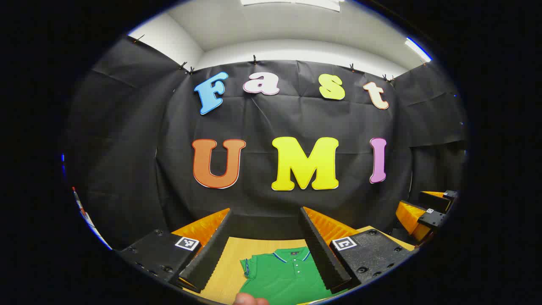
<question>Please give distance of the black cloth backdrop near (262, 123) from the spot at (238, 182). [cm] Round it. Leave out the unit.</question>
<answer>37</answer>
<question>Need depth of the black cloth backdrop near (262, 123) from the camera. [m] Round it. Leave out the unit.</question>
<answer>0.70</answer>
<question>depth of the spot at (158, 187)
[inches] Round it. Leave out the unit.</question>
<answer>22</answer>
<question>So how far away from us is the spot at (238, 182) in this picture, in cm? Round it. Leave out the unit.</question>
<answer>63</answer>
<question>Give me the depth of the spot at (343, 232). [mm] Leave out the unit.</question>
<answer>83</answer>
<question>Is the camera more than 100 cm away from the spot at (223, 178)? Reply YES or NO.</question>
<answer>NO</answer>
